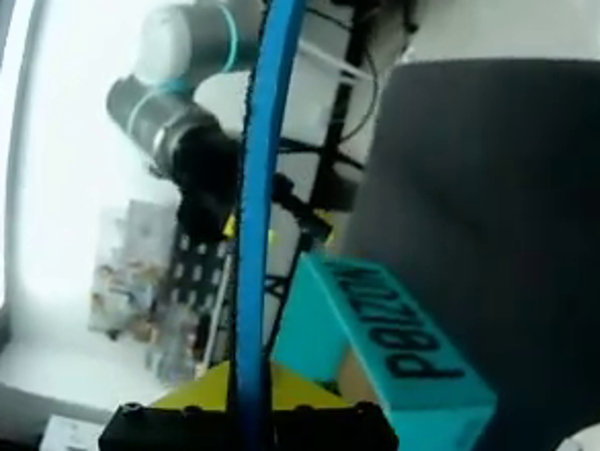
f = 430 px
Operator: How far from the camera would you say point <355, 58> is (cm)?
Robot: 316.1
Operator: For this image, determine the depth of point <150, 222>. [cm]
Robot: 283.9
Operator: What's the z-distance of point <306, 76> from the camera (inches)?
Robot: 121.3
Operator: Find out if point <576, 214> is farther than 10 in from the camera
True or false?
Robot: True
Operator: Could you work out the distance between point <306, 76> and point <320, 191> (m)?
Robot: 0.885
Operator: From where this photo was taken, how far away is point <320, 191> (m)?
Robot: 3.344
